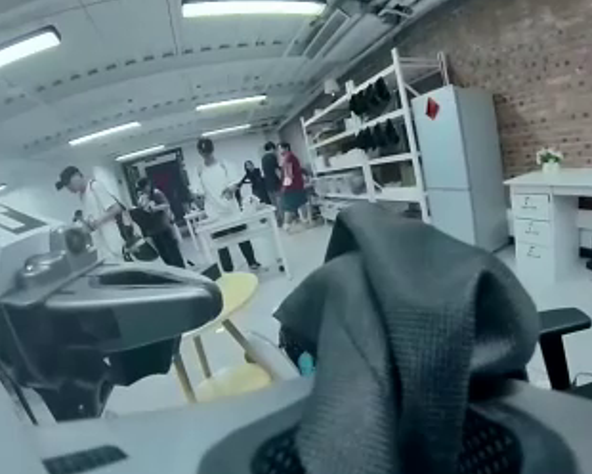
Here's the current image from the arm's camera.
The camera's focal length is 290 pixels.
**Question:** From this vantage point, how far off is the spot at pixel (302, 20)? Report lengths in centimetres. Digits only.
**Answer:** 289.8

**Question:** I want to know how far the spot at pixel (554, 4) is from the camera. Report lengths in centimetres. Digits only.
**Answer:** 109.0

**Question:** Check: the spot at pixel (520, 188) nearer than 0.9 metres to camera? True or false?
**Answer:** False

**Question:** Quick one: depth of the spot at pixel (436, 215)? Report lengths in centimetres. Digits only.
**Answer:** 232.4

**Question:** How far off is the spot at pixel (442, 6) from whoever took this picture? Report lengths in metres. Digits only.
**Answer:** 2.035

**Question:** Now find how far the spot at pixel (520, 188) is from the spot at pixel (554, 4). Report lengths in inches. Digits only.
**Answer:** 55.4

